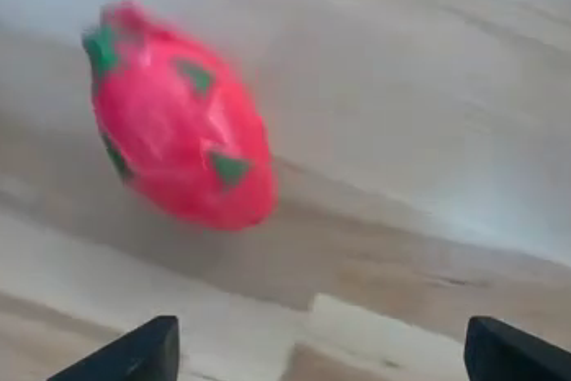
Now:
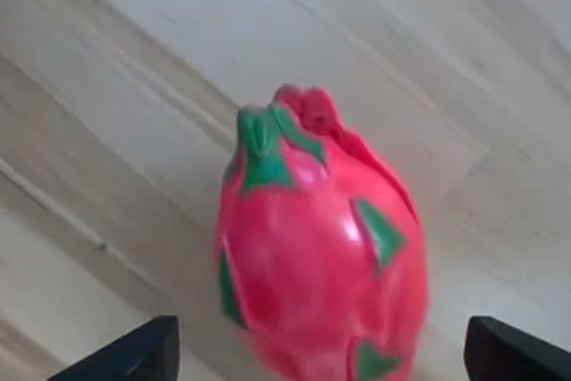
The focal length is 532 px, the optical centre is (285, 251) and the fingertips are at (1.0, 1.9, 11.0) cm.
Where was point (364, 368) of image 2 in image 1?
[225, 171]
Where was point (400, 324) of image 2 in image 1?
[242, 138]
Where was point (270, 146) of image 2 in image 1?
[106, 47]
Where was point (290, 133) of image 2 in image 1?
[117, 36]
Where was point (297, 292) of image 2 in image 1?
[154, 130]
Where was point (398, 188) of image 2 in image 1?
[207, 48]
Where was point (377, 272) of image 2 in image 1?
[200, 100]
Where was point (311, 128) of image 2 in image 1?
[132, 29]
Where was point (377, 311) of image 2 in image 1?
[213, 126]
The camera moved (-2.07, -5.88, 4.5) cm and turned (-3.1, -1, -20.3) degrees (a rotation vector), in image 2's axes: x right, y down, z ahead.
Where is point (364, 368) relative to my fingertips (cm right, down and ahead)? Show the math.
Match in image 1: (225, 171)
Lens distortion: small
With the camera's turn undone = (225, 171) rotated by (3.1, 1, 20.3) degrees = (270, 128)
Disparity in y = 128 - 368 = -240 px
Pixels from centre = 128 - 251 = -123 px
Depth = (focal length * move down - pixels from centre * move ahead) / disparity = (532 * (-5.88) - (-123) * 4.5) / (-240) = (-3128.16 - (-553.5)) / (-240) = -2574.66 / (-240) = 10.7 cm
Right of the camera = (x - centre x) * depth / focal length = (364 - 285) * 10.7 / 532 = 1.6 cm
Down from the camera = (y - centre y) * depth / focal length = (368 - 251) * 10.7 / 532 = 2.4 cm
Offset = (right, down, depth) - fingertips = (1.6, 2.4, 10.7) - (1.0, 1.9, 11.0) = (0.6, 0.5, -0.3) cm
Between the fingers? yes
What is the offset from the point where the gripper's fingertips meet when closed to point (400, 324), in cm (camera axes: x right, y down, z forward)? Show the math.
Match in image 1: (242, 138)
Lens distortion: small
With the camera's turn undone = (242, 138) rotated by (3.1, 1, 20.3) degrees = (298, 102)
Disparity in y = 102 - 324 = -222 px
Pixels from centre = 102 - 251 = -149 px
Depth = (focal length * move down - pixels from centre * move ahead) / disparity = (532 * (-5.88) - (-149) * 4.5) / (-222) = (-3128.16 - (-670.5)) / (-222) = -2457.66 / (-222) = 11.1 cm
Right of the camera = (x - centre x) * depth / focal length = (400 - 285) * 11.1 / 532 = 2.4 cm
Down from the camera = (y - centre y) * depth / focal length = (324 - 251) * 11.1 / 532 = 1.5 cm
Offset = (right, down, depth) - fingertips = (2.4, 1.5, 11.1) - (1.0, 1.9, 11.0) = (1.4, -0.4, 0.1) cm
Between the fingers? yes
